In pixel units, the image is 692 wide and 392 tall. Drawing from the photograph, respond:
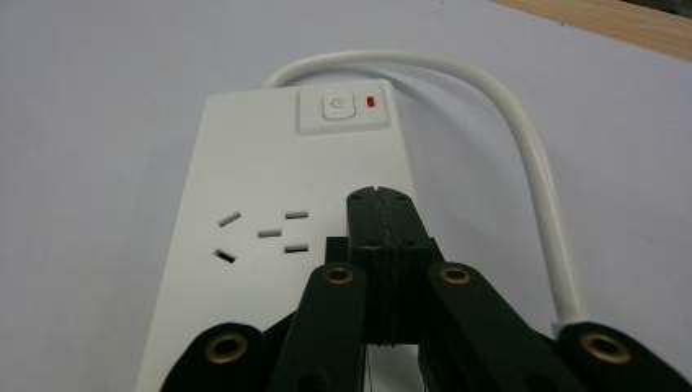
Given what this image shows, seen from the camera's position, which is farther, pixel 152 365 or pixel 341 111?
pixel 341 111

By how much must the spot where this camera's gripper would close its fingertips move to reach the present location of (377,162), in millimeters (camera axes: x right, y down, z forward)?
(3, -21, 18)

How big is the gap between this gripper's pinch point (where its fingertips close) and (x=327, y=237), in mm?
15

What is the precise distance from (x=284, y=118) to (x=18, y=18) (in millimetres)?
262

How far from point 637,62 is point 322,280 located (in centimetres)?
22.3

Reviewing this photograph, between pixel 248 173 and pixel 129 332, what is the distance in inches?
2.75

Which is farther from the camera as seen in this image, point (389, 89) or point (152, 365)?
point (389, 89)

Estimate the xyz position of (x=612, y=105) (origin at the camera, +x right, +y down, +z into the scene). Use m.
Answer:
(0.134, -0.046, 0.175)

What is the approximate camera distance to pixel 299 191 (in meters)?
0.125

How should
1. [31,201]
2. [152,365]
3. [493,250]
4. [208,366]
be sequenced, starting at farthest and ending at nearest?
1. [31,201]
2. [493,250]
3. [152,365]
4. [208,366]

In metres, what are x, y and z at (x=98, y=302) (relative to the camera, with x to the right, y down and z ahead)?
(-0.092, 0.040, 0.131)

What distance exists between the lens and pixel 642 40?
238mm

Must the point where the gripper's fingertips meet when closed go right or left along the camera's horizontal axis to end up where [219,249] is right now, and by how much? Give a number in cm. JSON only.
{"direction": "left", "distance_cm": 4.9}

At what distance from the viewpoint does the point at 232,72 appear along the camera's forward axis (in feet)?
0.684

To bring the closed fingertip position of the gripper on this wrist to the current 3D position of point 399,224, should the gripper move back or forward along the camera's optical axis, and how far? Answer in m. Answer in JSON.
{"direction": "back", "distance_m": 0.027}

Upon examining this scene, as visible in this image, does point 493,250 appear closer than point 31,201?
Yes

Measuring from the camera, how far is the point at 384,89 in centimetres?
15.4

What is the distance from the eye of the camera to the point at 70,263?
0.141 m

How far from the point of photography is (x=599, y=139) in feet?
0.535

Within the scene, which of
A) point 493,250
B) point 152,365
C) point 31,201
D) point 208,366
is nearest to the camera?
point 208,366

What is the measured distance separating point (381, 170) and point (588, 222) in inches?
3.38

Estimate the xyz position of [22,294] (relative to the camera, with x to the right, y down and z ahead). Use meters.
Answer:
(-0.124, 0.038, 0.135)

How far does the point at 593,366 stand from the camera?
53mm

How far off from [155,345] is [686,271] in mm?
177

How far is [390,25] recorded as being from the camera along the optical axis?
0.746 ft

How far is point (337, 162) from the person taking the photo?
0.431 feet

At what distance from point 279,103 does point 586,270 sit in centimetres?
13.6
